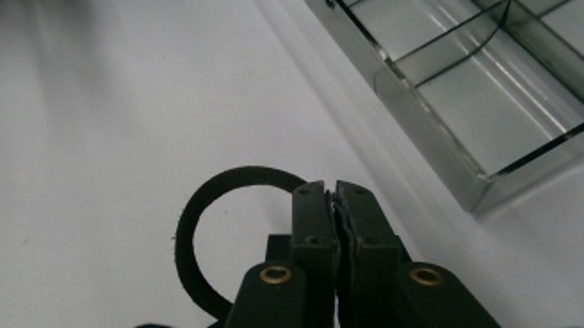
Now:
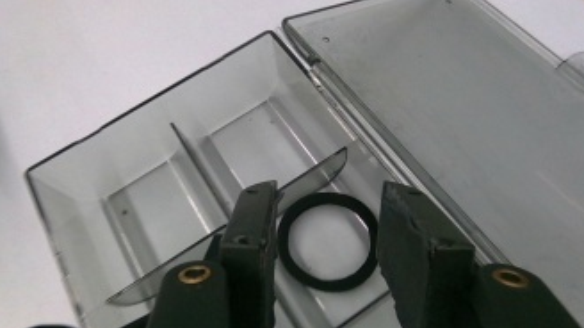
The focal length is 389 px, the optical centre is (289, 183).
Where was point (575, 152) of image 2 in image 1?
out of view
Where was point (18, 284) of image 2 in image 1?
[206, 21]
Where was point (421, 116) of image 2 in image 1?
out of view
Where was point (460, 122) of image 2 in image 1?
out of view
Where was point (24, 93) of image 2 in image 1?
out of view
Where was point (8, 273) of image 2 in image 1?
[196, 15]
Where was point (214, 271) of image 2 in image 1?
on the gripper
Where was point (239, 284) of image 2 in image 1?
on the gripper
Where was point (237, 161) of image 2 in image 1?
out of view
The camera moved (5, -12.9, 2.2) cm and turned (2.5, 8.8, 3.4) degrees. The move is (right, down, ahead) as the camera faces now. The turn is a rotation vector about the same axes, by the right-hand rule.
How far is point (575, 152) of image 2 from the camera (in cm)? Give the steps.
In image 1: out of view, so can't triangulate
Depth ≈ 18.3 cm
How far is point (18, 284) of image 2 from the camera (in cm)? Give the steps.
In image 1: (206, 21)
Lens distortion: small
With the camera's turn undone = (206, 21) rotated by (-2.5, -8.8, -3.4) degrees = (133, 41)
Parallax in y = 41 - 284 = -243 px
Pixels from centre = 41 - 183 = -142 px
Depth = (focal length × move down - pixels from centre × move ahead) / parallax = (389 × (-12.9) - (-142) × 2.2) / (-243) = (-5018.1 - (-312.4)) / (-243) = -4705.7 / (-243) = 19.4 cm
